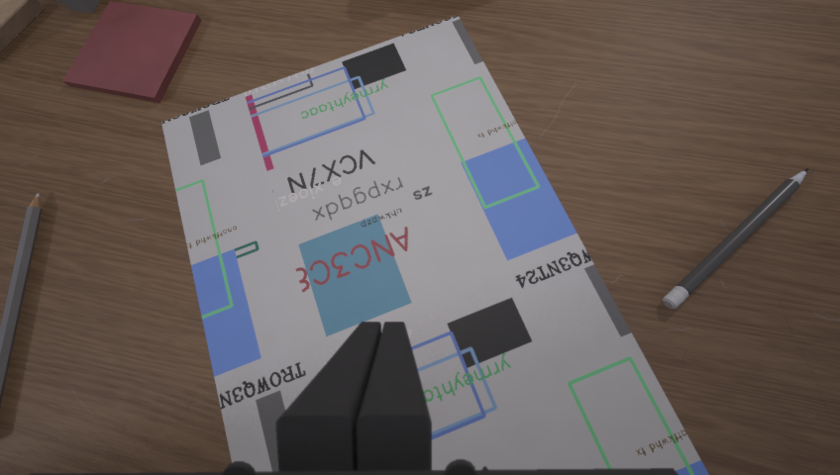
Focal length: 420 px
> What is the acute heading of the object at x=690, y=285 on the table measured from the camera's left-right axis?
40 degrees.
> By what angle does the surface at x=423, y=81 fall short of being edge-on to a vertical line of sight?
90 degrees.
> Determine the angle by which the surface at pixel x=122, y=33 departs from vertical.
90 degrees.
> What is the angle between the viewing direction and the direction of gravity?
19 degrees.
